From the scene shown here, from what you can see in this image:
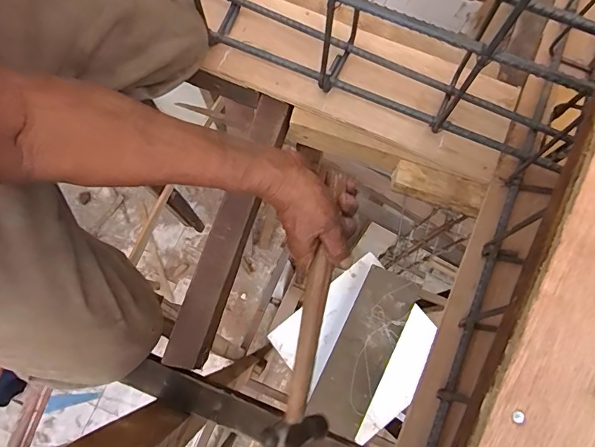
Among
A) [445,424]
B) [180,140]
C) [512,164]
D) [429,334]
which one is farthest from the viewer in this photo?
[429,334]

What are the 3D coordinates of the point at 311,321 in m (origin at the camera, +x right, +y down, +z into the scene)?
(0.015, 0.103, 0.465)

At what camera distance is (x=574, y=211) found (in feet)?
0.633

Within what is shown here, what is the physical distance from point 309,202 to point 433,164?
0.261 meters

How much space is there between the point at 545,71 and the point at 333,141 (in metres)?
0.285

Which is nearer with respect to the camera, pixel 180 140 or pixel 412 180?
pixel 180 140

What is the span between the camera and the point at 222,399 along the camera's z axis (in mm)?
535

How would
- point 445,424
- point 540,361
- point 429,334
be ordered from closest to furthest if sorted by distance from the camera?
point 540,361 < point 445,424 < point 429,334

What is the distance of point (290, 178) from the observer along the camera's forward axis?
1.401ft

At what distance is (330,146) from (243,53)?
181mm

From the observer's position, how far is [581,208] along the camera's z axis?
0.631 ft

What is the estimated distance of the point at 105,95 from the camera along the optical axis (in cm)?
36.0

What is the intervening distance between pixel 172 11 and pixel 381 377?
4.431 feet

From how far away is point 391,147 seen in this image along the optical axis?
0.617 meters

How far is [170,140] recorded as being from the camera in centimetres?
37.8

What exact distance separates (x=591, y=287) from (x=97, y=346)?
0.428 metres

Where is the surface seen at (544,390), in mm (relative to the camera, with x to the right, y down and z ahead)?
(97, 66, 174)

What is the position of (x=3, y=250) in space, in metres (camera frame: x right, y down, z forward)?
(-0.264, 0.024, 0.398)

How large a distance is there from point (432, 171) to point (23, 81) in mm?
487

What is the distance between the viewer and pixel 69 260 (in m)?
0.434

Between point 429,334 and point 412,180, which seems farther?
point 429,334

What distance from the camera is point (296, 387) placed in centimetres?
45.0
